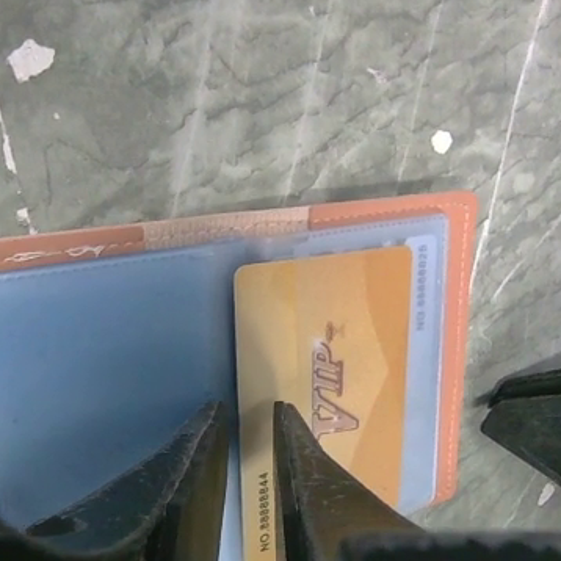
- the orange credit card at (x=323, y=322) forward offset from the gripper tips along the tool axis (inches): 1.0
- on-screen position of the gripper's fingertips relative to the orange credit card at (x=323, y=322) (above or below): below
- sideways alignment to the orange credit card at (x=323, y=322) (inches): 0.4 right
